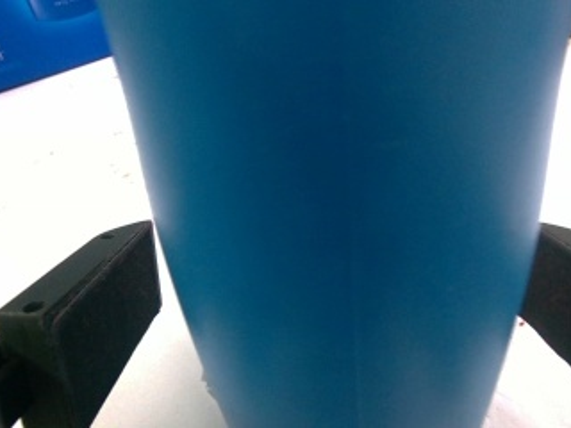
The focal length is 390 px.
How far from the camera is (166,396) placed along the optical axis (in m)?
0.121

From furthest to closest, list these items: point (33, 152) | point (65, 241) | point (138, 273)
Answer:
point (33, 152)
point (65, 241)
point (138, 273)

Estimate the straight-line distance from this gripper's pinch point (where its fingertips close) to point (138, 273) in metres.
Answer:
0.053

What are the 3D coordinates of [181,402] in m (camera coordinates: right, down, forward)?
(-0.032, 0.057, 0.119)

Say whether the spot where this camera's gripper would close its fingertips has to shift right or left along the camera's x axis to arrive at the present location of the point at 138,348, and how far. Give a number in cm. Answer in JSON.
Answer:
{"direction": "left", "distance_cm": 6.4}

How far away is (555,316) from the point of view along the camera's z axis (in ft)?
0.251

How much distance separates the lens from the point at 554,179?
0.570 ft

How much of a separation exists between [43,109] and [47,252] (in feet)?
0.675

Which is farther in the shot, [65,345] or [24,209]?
[24,209]

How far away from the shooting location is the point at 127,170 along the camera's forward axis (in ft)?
0.766

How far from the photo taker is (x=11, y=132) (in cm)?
30.3

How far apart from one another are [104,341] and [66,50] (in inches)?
16.96

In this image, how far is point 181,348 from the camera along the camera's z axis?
13.3 cm

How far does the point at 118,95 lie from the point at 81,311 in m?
0.317

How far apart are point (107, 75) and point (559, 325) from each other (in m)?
0.417

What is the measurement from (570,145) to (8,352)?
23.6 cm

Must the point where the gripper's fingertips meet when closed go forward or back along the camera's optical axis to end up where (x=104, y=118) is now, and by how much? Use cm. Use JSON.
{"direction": "forward", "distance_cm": 18.9}

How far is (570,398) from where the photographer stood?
4.06 inches

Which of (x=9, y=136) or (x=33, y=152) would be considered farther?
(x=9, y=136)

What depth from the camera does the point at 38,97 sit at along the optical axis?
1.181 feet

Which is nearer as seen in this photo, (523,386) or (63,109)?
(523,386)

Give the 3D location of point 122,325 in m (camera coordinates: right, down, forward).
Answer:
(-0.032, 0.022, 0.077)

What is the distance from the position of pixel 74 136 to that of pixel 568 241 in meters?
0.300

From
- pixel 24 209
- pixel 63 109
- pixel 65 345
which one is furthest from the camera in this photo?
pixel 63 109

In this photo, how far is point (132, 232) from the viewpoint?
86 millimetres

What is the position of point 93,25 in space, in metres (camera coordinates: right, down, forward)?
(-0.201, -0.198, 0.412)

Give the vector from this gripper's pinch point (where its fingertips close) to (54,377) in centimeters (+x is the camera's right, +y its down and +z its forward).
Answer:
(-4.8, 1.8, -5.2)
